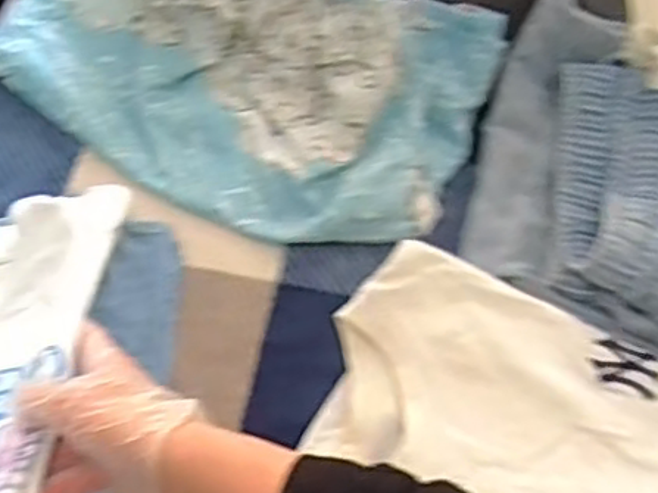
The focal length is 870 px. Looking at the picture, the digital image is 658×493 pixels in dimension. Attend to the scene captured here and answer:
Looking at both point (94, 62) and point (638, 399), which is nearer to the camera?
point (638, 399)

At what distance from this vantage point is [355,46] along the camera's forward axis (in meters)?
0.645

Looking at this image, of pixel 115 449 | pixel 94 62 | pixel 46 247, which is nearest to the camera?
pixel 115 449

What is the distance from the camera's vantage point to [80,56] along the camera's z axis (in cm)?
68.3

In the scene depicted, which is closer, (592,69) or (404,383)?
(404,383)

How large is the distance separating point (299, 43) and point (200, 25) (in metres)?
0.091

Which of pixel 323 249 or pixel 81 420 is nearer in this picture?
pixel 81 420

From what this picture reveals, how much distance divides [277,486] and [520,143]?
1.231 feet

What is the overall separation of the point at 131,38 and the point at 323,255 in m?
0.249

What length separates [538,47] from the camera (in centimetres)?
68.6

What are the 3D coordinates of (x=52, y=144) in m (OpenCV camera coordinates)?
(-0.222, -0.082, 0.676)

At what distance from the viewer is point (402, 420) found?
0.574 metres

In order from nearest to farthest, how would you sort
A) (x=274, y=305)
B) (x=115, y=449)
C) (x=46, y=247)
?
(x=115, y=449) < (x=46, y=247) < (x=274, y=305)

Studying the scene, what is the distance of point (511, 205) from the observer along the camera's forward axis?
655mm

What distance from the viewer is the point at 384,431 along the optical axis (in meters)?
0.572

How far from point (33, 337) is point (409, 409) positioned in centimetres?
24.8

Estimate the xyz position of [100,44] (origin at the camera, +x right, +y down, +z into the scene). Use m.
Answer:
(-0.187, -0.166, 0.693)

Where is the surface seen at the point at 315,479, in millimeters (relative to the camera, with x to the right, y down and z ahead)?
(-6, 102, 383)

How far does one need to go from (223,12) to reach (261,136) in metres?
0.109

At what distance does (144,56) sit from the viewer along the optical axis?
0.698 meters

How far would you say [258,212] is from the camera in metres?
0.643

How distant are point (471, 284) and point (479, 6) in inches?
8.62

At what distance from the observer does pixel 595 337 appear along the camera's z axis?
607 mm
